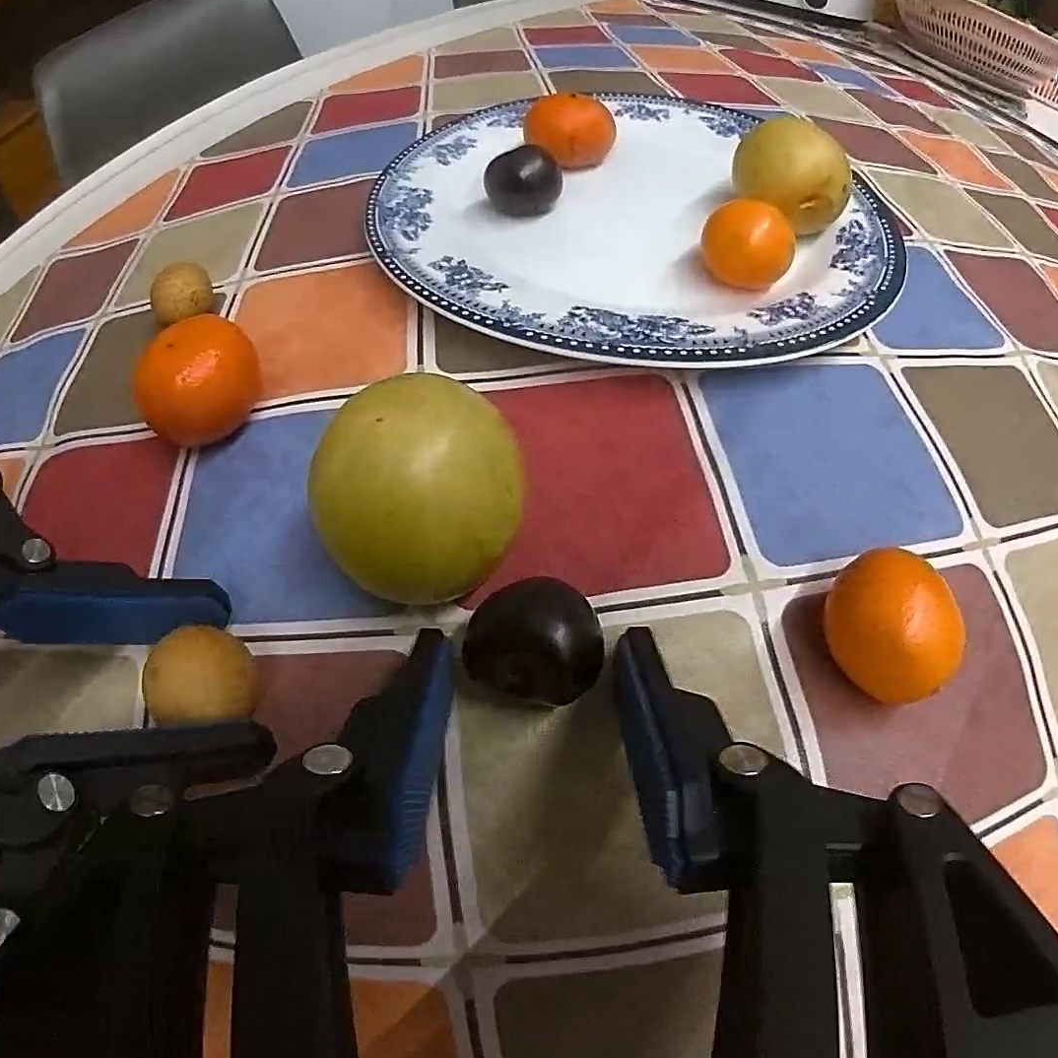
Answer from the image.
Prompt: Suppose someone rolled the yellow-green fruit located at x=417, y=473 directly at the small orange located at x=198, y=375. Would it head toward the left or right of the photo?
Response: left

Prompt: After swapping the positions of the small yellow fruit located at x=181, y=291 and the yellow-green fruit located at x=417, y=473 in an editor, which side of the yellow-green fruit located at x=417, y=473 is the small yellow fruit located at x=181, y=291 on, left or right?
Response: right

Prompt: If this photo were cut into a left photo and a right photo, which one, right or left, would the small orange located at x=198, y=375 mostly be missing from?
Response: right

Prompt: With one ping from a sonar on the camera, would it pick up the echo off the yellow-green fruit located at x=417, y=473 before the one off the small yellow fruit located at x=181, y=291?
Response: yes

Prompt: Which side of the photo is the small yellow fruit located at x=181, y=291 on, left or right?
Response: left

